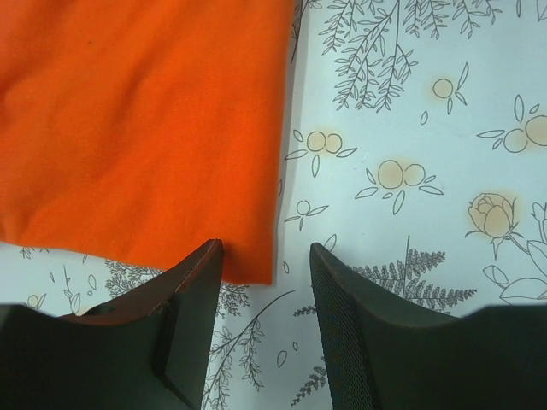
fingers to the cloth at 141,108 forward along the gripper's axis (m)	0.063
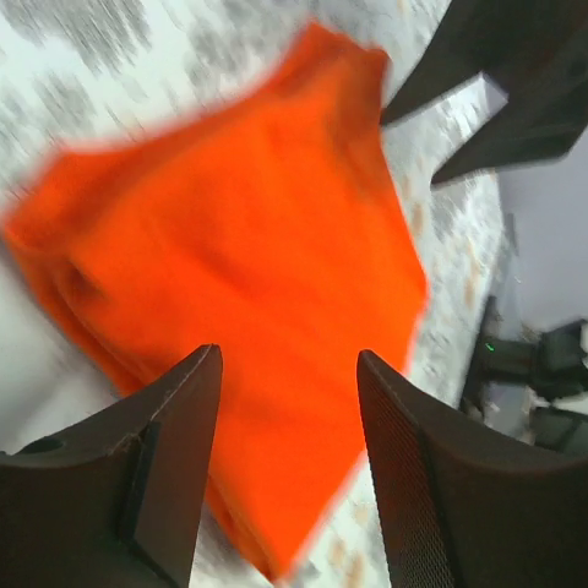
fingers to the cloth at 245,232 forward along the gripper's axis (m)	0.066
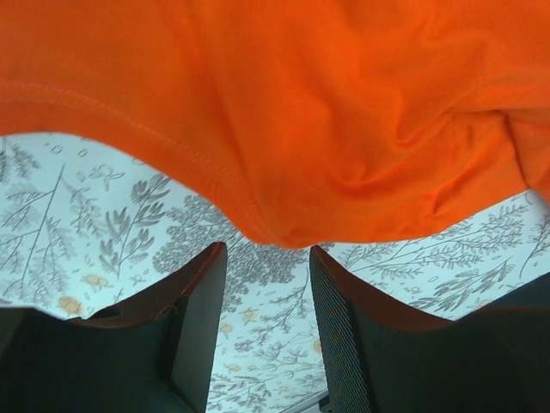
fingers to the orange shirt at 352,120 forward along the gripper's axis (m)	0.066
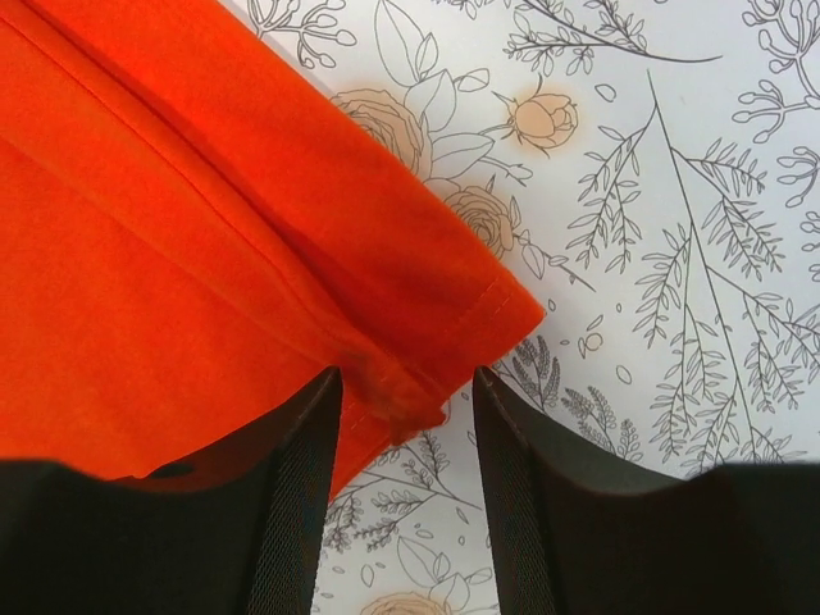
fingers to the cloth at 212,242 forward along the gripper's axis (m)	0.033
